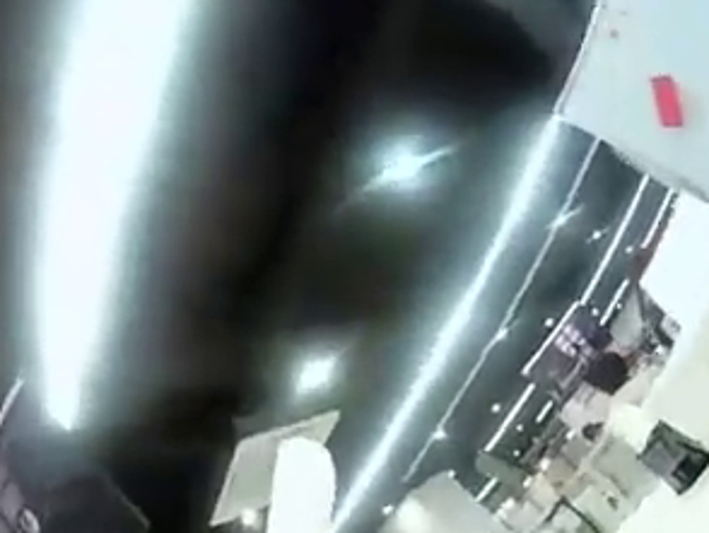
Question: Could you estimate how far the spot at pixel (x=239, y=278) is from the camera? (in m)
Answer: 2.80

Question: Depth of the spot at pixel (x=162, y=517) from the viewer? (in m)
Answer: 3.05

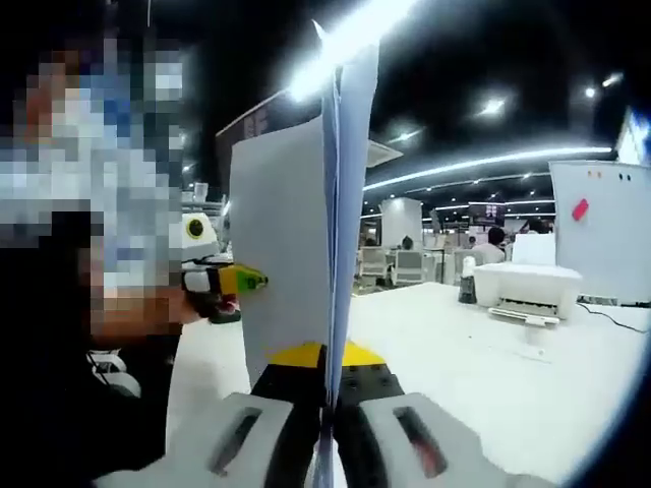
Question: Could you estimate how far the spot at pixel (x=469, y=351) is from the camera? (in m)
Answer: 0.34

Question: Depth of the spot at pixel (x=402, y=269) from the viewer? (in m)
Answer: 3.05

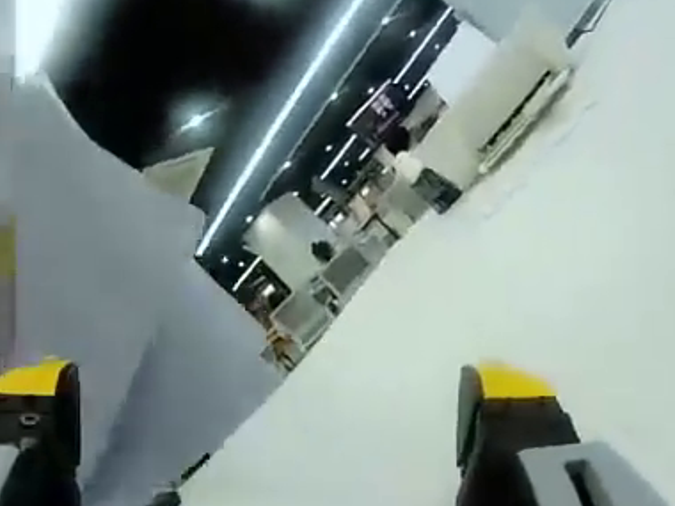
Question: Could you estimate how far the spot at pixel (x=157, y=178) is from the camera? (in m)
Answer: 2.99

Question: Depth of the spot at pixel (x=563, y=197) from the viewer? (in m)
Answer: 0.29

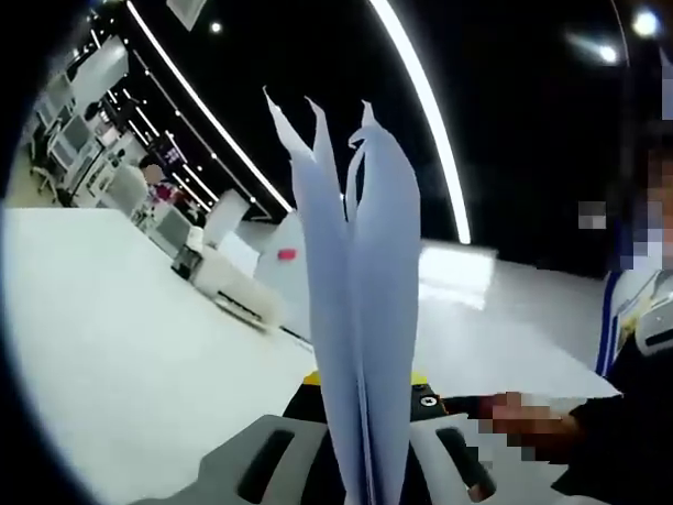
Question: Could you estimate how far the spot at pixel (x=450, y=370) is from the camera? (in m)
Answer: 2.08

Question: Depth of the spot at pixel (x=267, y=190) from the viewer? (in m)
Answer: 5.14

